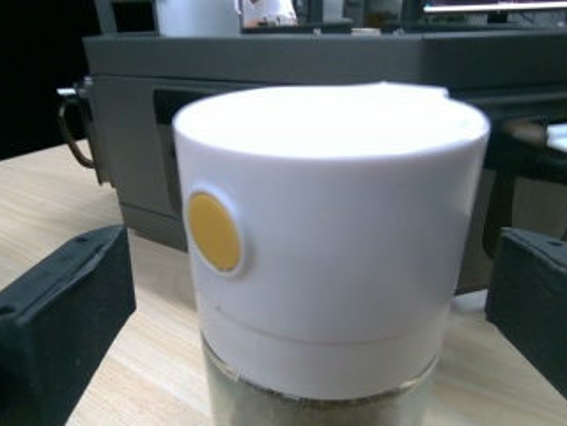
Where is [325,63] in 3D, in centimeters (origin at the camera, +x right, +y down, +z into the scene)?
(1.9, -7.0, 17.9)

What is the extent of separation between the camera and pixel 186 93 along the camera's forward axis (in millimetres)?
239

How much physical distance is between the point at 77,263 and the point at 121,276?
1.5cm

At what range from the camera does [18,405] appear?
60 millimetres

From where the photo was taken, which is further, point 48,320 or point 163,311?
point 163,311

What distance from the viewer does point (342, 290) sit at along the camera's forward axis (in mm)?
73

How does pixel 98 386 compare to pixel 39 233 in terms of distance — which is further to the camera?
pixel 39 233

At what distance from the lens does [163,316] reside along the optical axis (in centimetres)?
25.9

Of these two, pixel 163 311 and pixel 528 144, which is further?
pixel 163 311

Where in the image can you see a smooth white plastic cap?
(330, 231)

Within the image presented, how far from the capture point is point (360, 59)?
169 mm

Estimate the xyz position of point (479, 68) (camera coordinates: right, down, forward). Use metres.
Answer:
(0.084, -0.062, 0.166)

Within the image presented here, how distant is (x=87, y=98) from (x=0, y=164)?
354mm

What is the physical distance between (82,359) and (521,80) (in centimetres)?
20.2

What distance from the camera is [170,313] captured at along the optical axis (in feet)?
0.86

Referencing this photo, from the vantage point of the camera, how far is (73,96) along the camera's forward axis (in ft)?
1.03

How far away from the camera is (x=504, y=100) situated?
0.571ft
